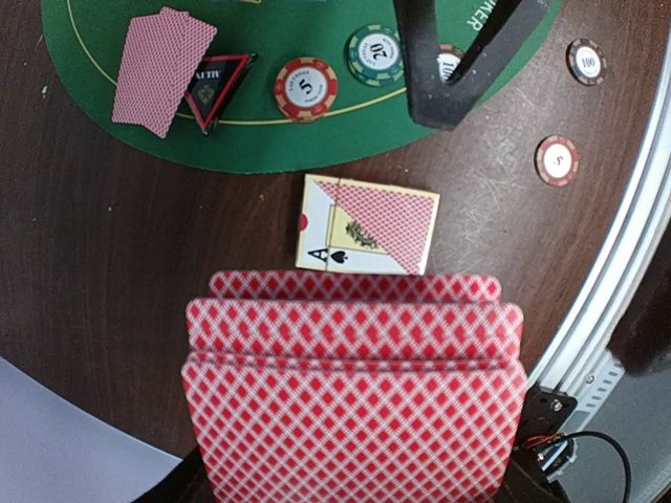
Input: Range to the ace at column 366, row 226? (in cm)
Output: Estimated at 23.5 centimeters.
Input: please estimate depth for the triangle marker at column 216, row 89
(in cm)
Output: Close to 21.3 centimeters.
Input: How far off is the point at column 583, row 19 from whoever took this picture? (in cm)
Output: The depth is 19.4 centimeters.
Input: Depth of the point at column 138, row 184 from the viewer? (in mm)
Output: About 248 millimeters.
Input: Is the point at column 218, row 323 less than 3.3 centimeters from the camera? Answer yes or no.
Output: No.
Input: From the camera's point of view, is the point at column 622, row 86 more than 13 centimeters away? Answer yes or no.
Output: Yes.
